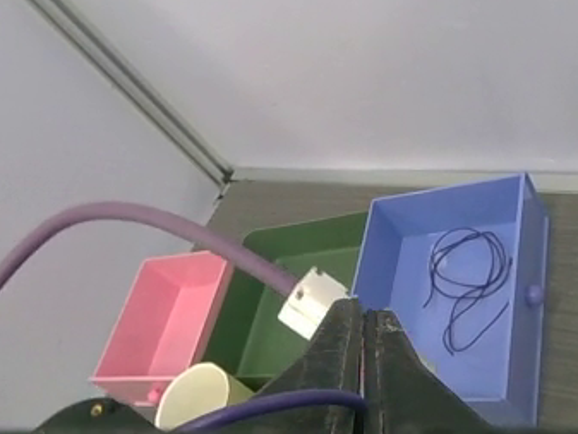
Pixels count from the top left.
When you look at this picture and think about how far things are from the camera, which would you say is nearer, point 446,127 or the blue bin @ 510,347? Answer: The blue bin @ 510,347.
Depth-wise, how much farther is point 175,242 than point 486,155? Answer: 12.0 inches.
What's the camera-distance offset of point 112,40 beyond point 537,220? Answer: 11.9 inches.
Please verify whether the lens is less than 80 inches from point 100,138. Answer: Yes.
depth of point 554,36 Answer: 21.5 inches.
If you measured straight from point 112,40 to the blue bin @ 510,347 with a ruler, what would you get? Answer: 25.8 inches.
